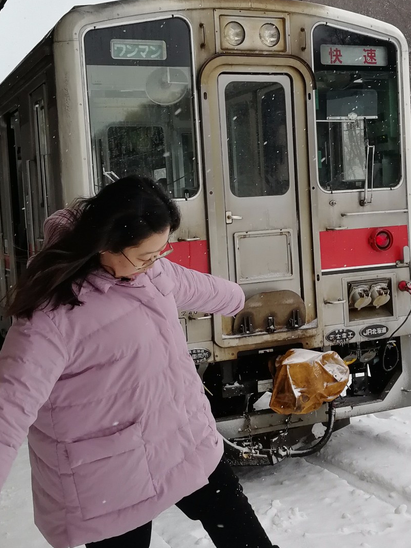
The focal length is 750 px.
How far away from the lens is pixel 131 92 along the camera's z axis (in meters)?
4.65

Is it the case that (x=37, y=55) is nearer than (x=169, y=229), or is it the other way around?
(x=169, y=229)

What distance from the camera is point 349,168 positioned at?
5.14m

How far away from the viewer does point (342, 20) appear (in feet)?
16.5

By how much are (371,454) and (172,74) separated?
286 centimetres

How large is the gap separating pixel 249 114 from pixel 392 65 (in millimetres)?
1193

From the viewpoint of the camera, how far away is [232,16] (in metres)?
4.75

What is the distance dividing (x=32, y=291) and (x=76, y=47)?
2679 mm

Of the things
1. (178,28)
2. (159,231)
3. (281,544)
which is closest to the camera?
(159,231)

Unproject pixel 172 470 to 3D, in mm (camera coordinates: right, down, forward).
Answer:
(-104, 622, 2408)

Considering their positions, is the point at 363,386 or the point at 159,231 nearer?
the point at 159,231

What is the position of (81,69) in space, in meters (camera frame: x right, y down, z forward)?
(-0.74, -1.23, 4.50)

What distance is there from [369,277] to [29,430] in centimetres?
321

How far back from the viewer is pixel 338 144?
5.10 m

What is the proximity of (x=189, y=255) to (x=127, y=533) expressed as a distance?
7.99ft

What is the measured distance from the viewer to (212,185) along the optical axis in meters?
4.72

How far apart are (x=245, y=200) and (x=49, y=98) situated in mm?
1422

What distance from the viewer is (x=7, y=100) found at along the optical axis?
20.7ft

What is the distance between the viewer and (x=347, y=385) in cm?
469

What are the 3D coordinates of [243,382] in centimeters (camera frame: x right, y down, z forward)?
(25, 70, 486)

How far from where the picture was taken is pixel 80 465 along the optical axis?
7.47 ft

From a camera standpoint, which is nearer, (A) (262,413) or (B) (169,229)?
(B) (169,229)

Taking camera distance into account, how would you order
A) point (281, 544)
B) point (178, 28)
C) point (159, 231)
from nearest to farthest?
point (159, 231), point (281, 544), point (178, 28)
